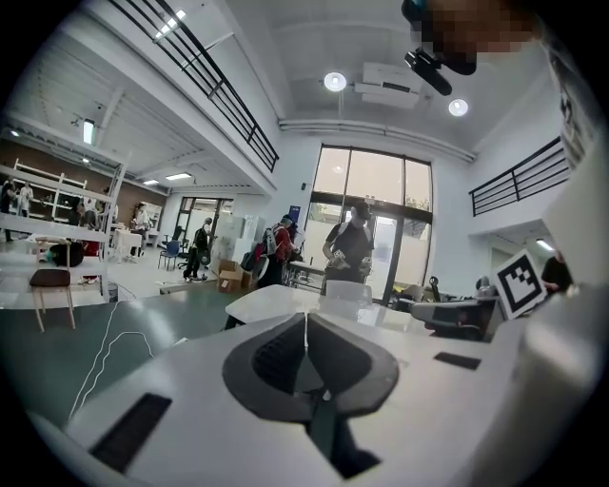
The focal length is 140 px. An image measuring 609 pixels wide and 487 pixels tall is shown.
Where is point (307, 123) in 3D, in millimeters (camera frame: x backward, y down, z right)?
(-3749, -3824, 104)

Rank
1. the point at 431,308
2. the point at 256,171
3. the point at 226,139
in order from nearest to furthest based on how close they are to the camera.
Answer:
the point at 431,308 → the point at 226,139 → the point at 256,171

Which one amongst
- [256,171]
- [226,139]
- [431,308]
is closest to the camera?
[431,308]

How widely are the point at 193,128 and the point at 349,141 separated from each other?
4.355 metres

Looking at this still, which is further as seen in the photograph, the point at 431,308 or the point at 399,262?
the point at 399,262

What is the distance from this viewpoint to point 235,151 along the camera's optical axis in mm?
2372

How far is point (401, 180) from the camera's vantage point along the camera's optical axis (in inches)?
148.96

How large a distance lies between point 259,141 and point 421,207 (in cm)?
503.8

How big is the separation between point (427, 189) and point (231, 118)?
5670mm

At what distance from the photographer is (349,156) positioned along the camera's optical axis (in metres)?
4.141

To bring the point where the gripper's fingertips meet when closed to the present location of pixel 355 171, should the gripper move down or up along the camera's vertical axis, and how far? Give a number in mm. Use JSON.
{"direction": "up", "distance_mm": 2313}

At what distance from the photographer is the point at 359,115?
3.451 meters

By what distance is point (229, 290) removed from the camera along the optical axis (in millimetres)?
2525

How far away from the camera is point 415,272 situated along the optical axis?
3.498 meters

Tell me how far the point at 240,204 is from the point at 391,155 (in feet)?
17.392

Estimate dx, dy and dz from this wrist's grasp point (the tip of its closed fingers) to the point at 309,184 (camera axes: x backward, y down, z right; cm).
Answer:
(-393.7, -182.4, 14.5)

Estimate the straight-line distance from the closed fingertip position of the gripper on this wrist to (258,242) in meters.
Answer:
4.028

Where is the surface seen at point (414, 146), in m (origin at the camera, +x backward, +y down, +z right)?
(-3.335, -3.090, 3.455)

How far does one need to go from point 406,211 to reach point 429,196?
1.117 meters

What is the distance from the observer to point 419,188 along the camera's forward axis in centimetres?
365.6

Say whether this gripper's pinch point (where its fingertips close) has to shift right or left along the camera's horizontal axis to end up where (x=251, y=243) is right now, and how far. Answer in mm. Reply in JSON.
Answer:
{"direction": "left", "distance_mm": 1396}

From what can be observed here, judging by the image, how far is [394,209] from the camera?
3.697 meters

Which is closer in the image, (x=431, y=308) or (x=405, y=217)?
(x=431, y=308)

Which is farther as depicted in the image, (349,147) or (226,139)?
(349,147)

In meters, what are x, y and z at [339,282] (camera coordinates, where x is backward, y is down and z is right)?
(-1.262, 0.348, 0.315)

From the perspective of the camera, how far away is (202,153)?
2.400 meters

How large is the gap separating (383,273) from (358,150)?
156.90 inches
